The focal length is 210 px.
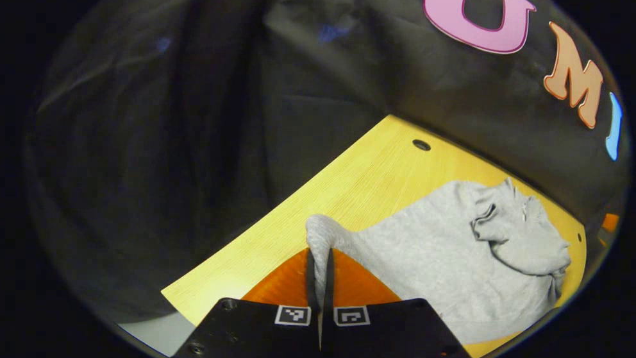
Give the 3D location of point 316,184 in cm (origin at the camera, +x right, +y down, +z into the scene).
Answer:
(-0.3, 1.0, 32.2)

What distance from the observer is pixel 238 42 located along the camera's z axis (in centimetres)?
36.1

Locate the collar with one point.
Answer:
(529, 206)

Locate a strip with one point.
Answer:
[322,233]

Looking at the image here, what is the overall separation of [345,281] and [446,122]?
1.908ft

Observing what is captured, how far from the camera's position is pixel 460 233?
9.74 inches

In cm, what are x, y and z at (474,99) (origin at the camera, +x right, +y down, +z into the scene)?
(41.6, -23.0, 38.9)

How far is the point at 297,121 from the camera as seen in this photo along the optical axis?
615 mm

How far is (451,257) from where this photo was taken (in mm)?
216

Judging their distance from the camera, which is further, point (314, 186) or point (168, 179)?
point (168, 179)

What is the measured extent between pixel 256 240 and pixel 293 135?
0.483 meters

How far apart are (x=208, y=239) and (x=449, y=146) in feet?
2.646

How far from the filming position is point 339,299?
8.2cm

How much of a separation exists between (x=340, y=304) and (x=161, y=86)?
16.92 inches

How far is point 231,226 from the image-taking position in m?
0.679

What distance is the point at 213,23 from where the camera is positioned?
26.3 cm

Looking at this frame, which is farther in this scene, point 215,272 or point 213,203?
point 213,203

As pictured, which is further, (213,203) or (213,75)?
(213,203)

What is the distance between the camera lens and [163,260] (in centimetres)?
41.2
